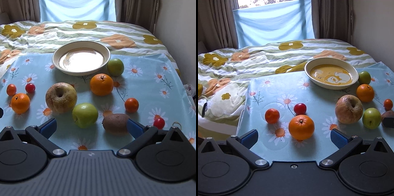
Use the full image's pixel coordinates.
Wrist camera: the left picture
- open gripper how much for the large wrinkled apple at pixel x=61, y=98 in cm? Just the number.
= 7.2
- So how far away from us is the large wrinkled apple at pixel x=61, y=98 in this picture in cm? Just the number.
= 23.3
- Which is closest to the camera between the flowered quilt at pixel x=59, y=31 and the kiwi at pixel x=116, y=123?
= kiwi
